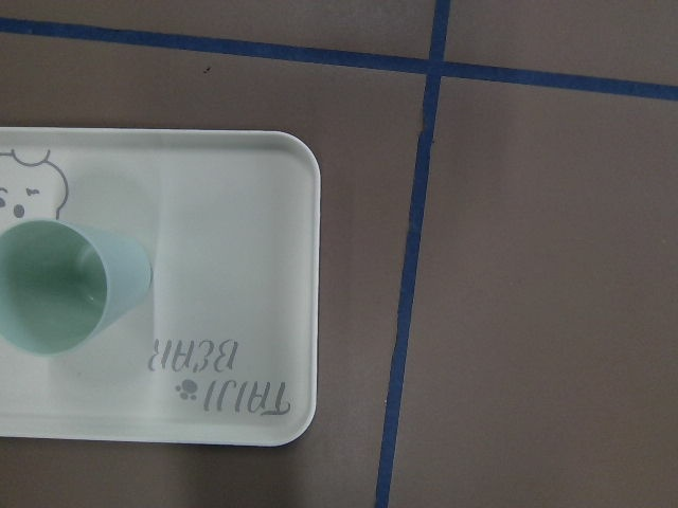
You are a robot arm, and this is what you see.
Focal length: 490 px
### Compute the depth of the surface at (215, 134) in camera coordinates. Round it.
~13 inches

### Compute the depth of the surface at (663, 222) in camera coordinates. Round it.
~14 inches

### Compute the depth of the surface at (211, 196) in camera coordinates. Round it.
~14 inches

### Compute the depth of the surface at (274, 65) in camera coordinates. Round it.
~14 inches

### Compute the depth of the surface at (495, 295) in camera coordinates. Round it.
~14 inches

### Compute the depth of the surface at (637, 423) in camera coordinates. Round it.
~14 inches

